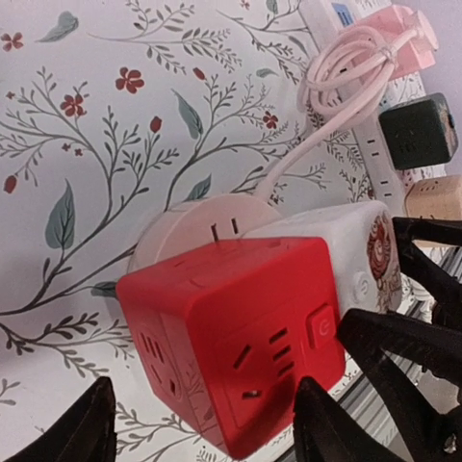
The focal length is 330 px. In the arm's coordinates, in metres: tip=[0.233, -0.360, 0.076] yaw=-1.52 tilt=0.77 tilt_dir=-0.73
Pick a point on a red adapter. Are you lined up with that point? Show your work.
Red adapter: pixel (232, 320)
Going straight down, the gripper lands at: (205, 396)
Error right in the picture: about -0.001 m
Error up in the picture: about 0.027 m
Picture right, in the arm's axes = (cos(yaw), sin(yaw)) = (cos(-1.52), sin(-1.52)) = (0.051, -0.999)
Picture up, in the arm's axes = (-sin(yaw), cos(yaw)) = (0.999, 0.051)
Move = error right * picture right + error up * picture up = -0.001 * (0.051, -0.999) + 0.027 * (0.999, 0.051) = (0.027, 0.002) m
New position = tip + move = (0.233, -0.360) + (0.027, 0.002) = (0.260, -0.358) m
Distance to move = sqrt(0.027^2 + 0.002^2) = 0.027 m
Lined up (within 0.02 m)? 0.027 >= 0.02, so no
